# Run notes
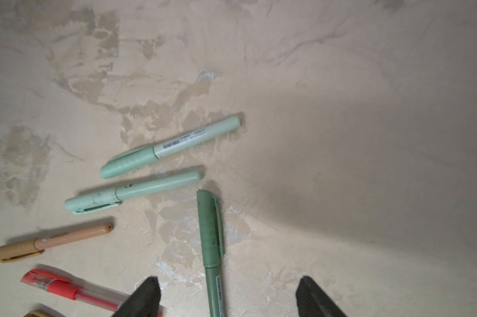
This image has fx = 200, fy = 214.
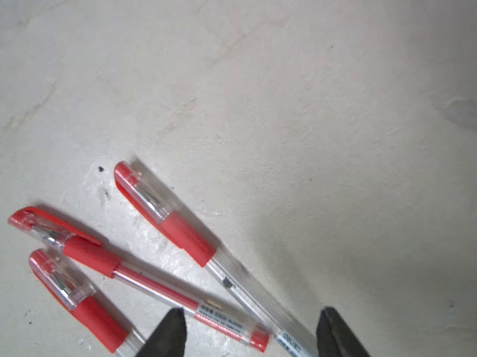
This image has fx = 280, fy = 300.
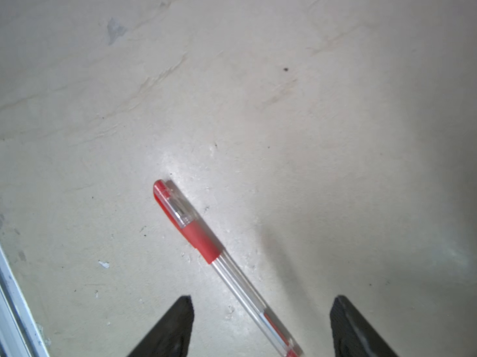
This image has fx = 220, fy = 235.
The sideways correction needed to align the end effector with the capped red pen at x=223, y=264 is 2.5 centimeters to the left.
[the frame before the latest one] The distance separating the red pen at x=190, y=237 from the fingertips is 5.7 centimeters.
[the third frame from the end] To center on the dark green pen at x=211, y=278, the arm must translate left.
